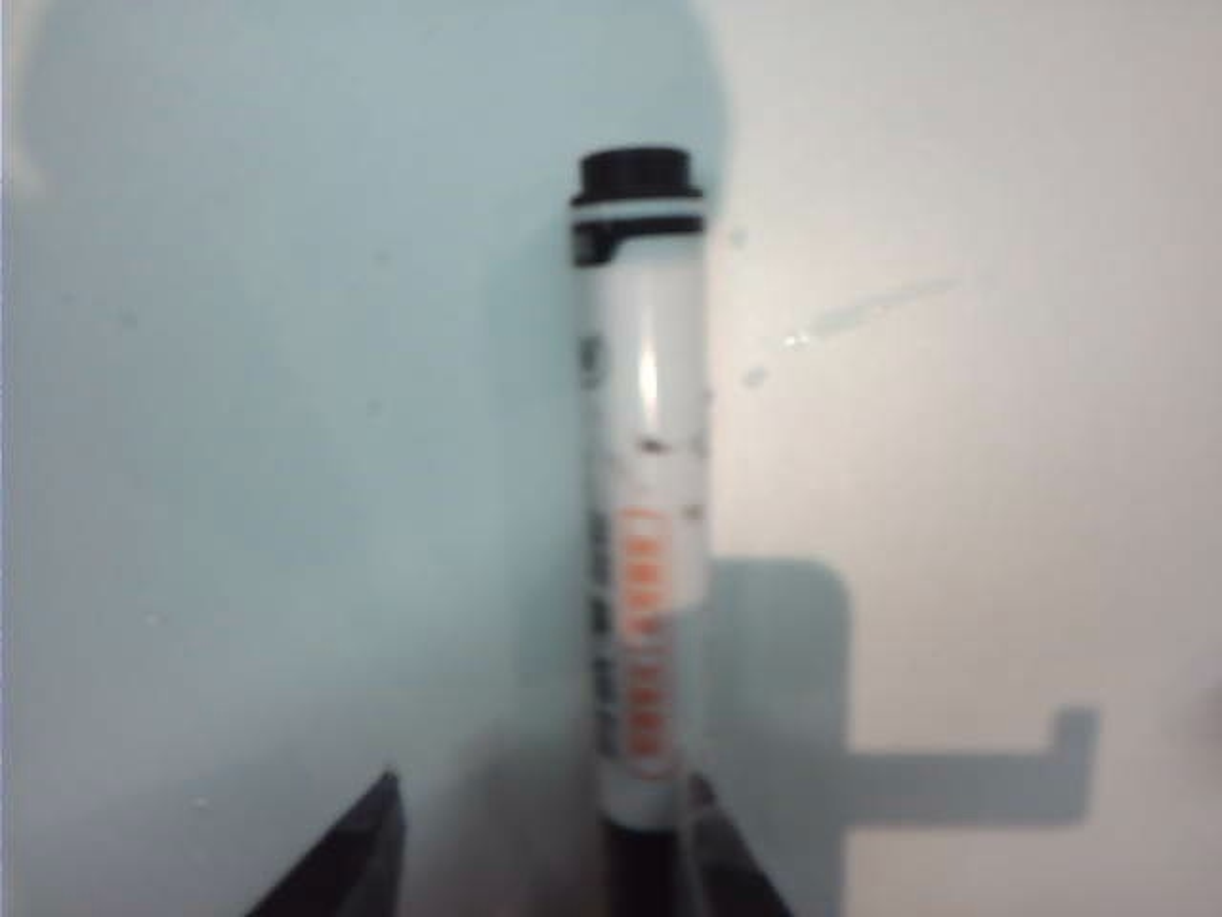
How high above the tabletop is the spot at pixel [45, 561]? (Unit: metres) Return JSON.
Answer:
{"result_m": 0.000}
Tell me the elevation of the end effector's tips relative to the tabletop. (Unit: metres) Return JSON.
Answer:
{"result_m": 0.029}
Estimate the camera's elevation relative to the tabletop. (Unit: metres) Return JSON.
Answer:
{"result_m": 0.114}
